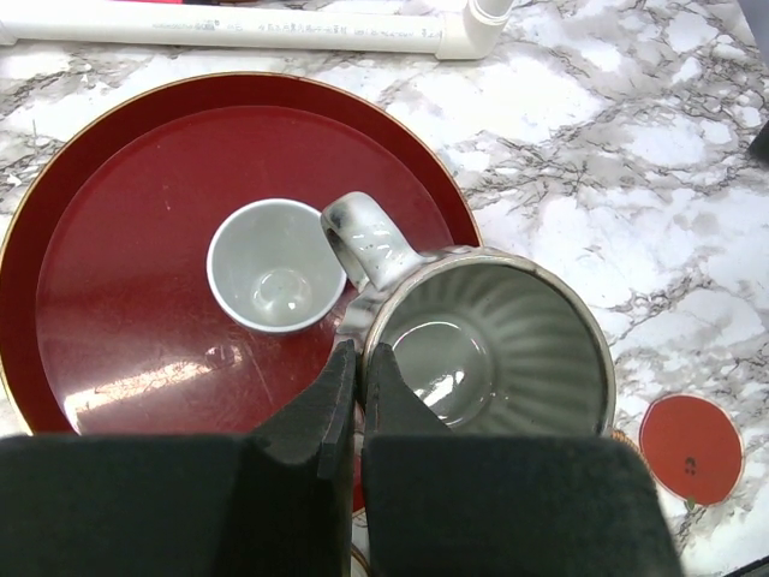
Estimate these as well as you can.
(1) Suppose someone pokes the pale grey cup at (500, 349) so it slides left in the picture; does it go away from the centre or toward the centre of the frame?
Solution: toward the centre
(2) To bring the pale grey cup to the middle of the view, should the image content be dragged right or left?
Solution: left
